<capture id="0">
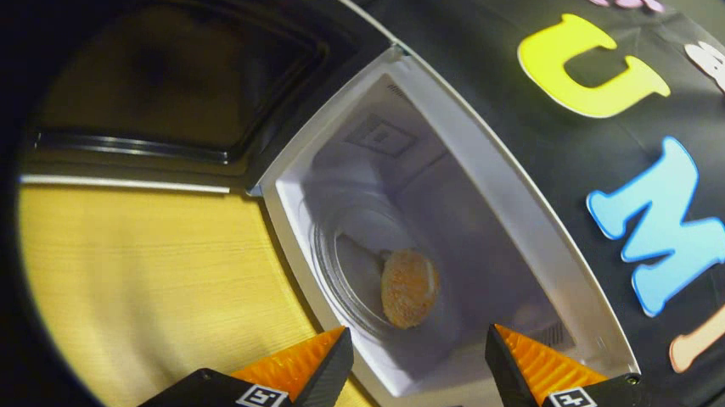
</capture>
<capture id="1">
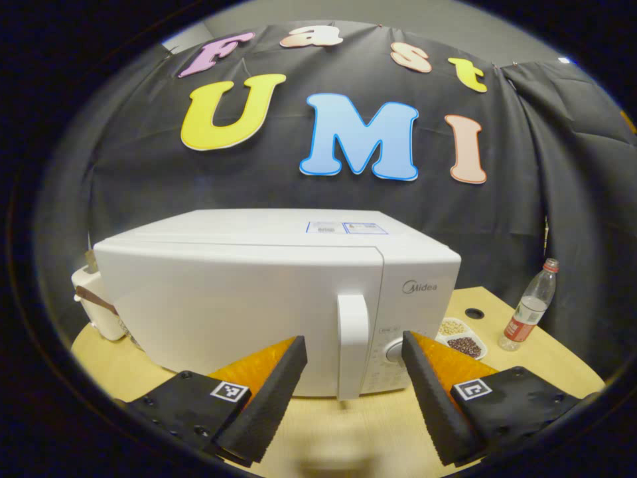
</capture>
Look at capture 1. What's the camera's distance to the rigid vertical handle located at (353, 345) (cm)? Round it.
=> 14 centimeters from the camera.
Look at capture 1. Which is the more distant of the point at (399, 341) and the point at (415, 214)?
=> The farther one is the point at (415, 214).
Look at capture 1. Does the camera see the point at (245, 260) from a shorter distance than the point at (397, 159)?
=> Yes.
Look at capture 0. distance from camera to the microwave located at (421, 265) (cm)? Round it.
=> That's 30 centimeters.
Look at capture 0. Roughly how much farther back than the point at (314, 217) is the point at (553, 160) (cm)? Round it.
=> Around 13 centimeters, I think.
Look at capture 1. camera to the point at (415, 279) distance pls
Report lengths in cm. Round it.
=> Somewhere near 16 centimeters.
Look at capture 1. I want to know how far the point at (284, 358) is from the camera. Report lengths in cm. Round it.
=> 10 centimeters from the camera.
